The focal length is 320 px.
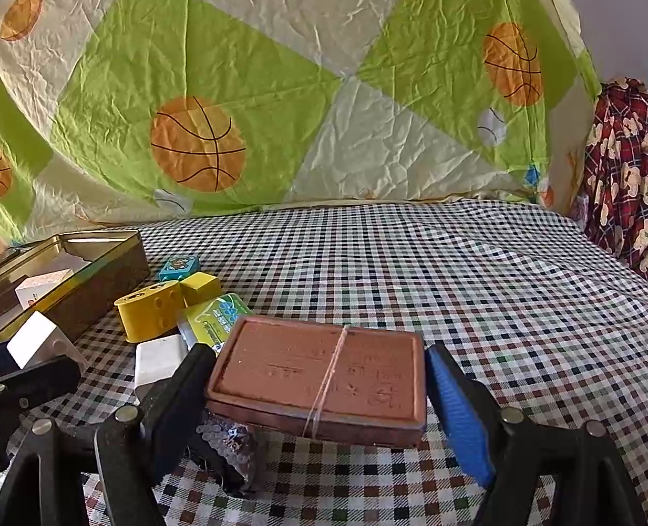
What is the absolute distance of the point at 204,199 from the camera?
0.500m

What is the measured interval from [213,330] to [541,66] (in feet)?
2.177

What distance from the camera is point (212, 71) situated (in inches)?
15.82

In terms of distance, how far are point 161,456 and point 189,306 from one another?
0.654ft

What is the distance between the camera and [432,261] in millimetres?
339

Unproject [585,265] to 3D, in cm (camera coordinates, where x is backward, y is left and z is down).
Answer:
(-30.1, -32.1, 0.4)

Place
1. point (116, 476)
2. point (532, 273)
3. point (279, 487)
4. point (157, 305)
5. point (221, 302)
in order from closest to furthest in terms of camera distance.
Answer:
point (116, 476) → point (279, 487) → point (157, 305) → point (221, 302) → point (532, 273)

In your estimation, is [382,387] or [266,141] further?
[266,141]

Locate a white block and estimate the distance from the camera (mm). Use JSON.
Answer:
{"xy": [159, 360], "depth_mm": 180}

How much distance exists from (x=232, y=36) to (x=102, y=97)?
237 millimetres

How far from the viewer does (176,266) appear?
0.286 m

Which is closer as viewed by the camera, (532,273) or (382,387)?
(382,387)

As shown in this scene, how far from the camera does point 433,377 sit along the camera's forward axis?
0.100 metres

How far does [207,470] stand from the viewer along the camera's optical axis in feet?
0.369

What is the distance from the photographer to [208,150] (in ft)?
1.488

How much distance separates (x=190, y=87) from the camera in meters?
0.408

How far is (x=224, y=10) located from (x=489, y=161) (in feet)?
1.637

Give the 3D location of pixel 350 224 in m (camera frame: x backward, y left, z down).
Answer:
(-0.445, -0.036, -0.053)

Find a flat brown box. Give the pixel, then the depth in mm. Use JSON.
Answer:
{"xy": [293, 363], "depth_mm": 106}
